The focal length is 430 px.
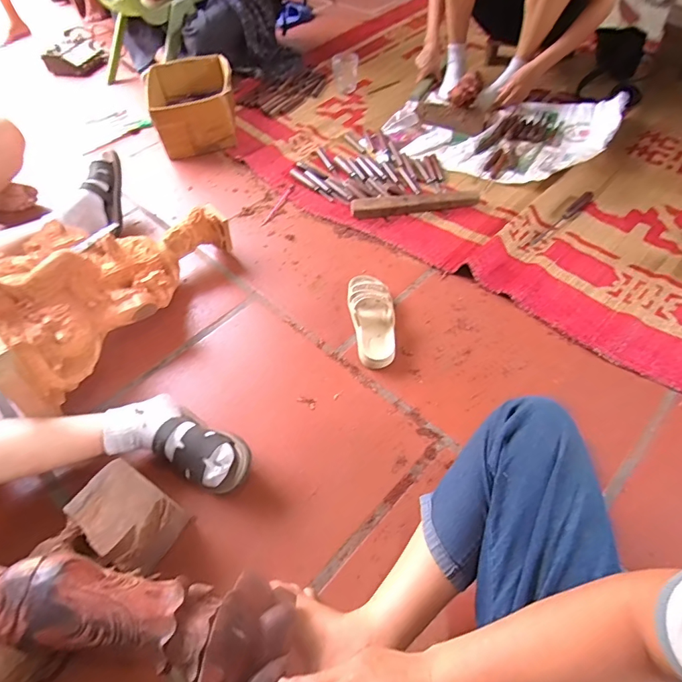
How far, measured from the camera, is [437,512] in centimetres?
52.9

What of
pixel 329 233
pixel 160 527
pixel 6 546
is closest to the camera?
pixel 160 527

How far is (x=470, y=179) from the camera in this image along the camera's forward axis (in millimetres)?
1173

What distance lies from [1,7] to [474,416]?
2520mm

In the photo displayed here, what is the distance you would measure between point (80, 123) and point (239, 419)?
1338mm

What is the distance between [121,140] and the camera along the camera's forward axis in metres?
1.38

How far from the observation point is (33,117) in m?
1.50

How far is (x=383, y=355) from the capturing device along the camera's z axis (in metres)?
0.83

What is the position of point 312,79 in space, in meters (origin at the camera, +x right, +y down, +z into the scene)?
(-0.101, -0.938, 1.547)

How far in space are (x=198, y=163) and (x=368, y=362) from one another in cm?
87.6

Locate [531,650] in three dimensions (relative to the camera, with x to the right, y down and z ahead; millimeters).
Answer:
(166, 270, 376)

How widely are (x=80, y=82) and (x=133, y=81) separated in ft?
0.74

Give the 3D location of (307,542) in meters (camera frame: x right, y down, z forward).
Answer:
(-0.051, 0.309, 0.658)

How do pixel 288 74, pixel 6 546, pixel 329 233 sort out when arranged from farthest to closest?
pixel 288 74, pixel 329 233, pixel 6 546

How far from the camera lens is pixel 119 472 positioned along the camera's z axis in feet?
2.10

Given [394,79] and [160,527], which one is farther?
[394,79]

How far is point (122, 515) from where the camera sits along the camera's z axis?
60.2cm

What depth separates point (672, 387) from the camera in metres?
0.77

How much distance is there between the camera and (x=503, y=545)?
464mm

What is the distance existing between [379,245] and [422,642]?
787mm

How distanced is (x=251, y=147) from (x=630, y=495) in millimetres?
1282

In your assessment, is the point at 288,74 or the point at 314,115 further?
the point at 288,74
